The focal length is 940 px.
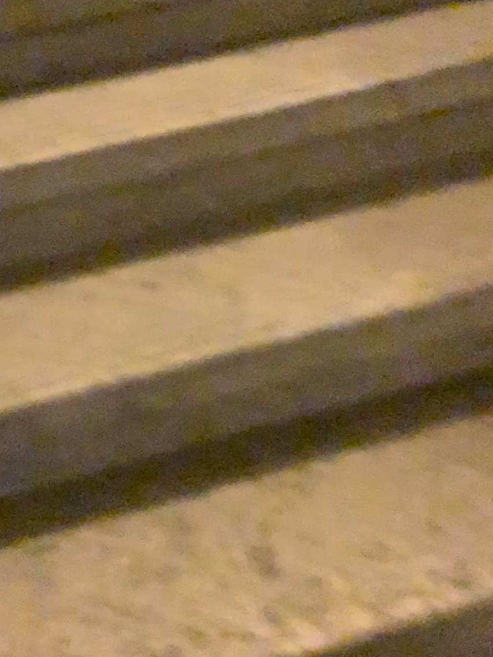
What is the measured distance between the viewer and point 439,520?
1023 mm

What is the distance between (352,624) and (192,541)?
0.21 m

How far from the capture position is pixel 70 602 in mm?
982

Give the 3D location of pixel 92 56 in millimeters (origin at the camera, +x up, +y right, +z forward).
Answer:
(450, -255, 1567)

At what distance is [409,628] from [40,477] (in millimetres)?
484

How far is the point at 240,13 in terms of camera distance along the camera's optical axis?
1.61 m

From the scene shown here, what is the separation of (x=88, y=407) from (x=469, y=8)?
97cm

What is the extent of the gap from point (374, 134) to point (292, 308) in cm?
41

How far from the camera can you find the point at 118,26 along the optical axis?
5.14 ft

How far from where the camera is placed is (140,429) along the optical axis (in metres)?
1.14

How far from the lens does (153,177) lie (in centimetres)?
137

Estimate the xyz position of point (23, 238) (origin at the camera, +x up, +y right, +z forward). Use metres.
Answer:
(0.13, -0.32, 1.35)

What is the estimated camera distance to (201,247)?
4.36 ft

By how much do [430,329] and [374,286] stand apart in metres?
0.10

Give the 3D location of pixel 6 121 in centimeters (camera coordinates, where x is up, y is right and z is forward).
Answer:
(31, -36, 141)

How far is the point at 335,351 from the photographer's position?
3.78 ft

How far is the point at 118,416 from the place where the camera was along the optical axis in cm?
109
